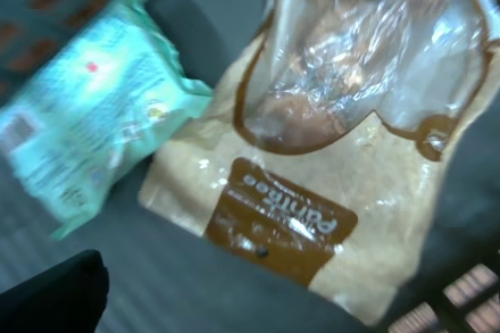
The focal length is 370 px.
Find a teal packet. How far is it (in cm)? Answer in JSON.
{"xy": [101, 106], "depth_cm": 18.5}
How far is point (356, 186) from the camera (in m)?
0.201
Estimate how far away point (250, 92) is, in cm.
20.2
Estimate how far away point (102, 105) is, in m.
0.184
